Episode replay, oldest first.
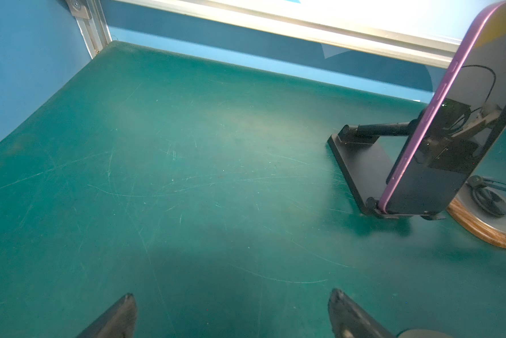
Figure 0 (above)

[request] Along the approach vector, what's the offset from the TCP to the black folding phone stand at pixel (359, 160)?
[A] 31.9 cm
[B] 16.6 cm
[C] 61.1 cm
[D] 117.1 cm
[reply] B
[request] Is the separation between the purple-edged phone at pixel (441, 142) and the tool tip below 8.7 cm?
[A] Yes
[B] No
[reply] B
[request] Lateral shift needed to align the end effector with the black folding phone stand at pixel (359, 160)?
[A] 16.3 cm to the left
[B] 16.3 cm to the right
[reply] B
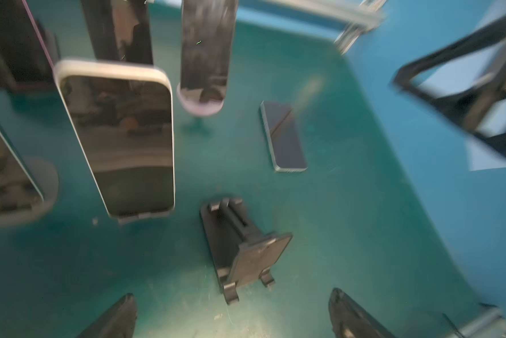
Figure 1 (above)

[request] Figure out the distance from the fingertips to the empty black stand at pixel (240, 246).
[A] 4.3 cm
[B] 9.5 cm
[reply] B
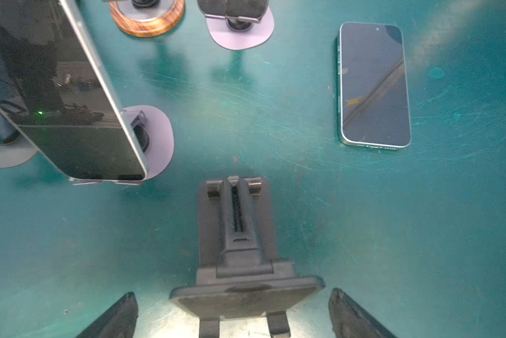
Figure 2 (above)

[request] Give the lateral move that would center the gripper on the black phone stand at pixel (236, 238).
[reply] 0.5 cm to the right.
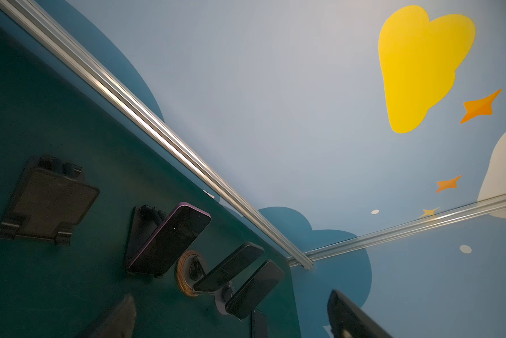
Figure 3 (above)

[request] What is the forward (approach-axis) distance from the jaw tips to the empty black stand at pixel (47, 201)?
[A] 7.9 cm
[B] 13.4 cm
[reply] B
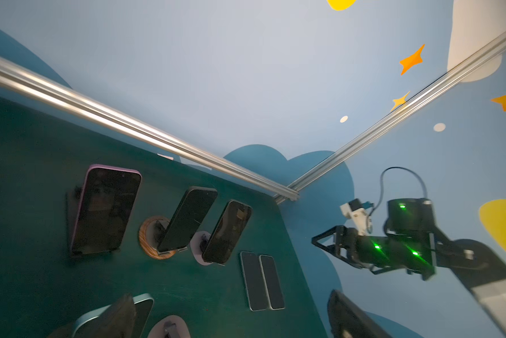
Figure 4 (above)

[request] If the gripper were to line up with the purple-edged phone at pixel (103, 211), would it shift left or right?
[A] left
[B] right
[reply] A
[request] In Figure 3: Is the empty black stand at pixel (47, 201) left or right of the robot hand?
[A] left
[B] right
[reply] A
